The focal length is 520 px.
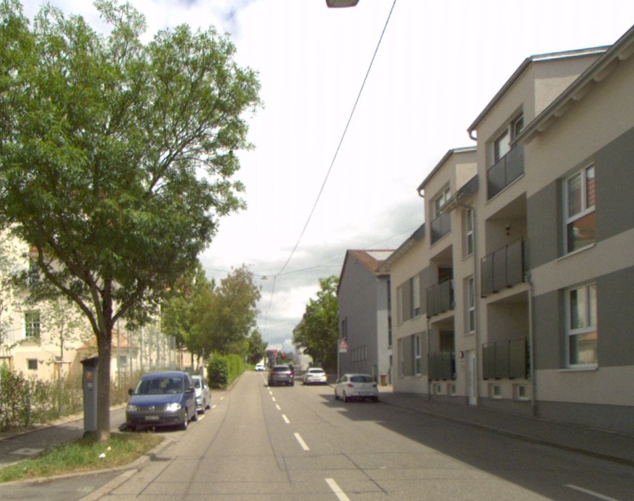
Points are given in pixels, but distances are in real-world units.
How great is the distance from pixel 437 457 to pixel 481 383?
9459 millimetres

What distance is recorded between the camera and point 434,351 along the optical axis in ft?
78.8

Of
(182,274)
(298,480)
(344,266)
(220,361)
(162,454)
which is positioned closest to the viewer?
(298,480)

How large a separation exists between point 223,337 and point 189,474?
110 feet

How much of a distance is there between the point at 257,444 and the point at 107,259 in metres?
5.93

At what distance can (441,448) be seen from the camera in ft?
37.1

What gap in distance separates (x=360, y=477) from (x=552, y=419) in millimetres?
8651

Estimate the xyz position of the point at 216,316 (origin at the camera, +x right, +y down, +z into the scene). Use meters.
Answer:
(-7.88, 4.99, 39.35)

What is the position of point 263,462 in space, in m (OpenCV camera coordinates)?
(-1.03, 4.02, 9.33)

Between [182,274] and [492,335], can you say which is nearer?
[182,274]

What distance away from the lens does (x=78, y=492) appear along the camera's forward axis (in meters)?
6.44

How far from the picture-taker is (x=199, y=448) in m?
11.1

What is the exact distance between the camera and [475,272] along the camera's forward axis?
2010 centimetres

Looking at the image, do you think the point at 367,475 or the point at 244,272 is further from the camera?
the point at 244,272

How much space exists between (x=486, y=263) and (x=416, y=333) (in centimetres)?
802

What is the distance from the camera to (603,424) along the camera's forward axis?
12331 millimetres

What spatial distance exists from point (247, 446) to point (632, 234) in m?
9.47

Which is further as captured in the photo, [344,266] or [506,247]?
[344,266]

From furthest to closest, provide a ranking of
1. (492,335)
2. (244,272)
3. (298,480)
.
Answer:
1. (244,272)
2. (492,335)
3. (298,480)

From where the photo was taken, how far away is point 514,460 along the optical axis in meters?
10.0

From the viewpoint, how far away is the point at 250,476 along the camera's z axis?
7.92 m

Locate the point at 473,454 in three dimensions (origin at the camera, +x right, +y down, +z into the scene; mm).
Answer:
(3185, 4162, 10431)

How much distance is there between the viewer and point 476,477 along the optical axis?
8111 millimetres
